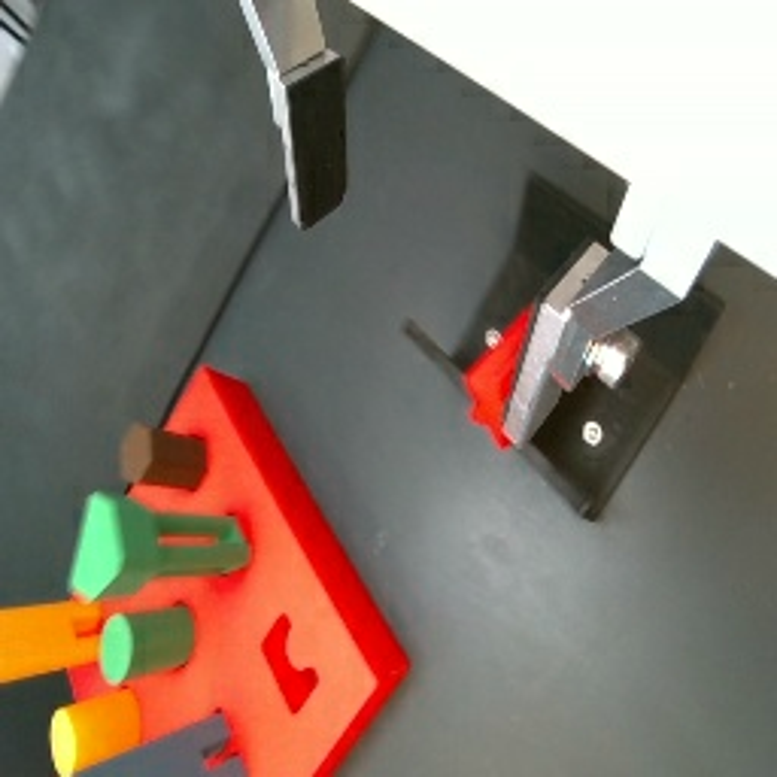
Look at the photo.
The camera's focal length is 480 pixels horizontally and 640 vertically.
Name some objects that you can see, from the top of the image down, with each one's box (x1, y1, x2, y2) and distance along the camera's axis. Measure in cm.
- red plastic part: [464, 307, 534, 449]; 23.6 cm
- red plastic part: [106, 367, 410, 777]; 29.9 cm
- brown peg: [121, 425, 206, 489]; 32.4 cm
- green plastic peg: [70, 492, 252, 601]; 24.4 cm
- yellow cylinder: [0, 601, 103, 683]; 34.9 cm
- green cylinder: [100, 607, 194, 686]; 30.1 cm
- yellow cylinder: [52, 689, 143, 777]; 32.3 cm

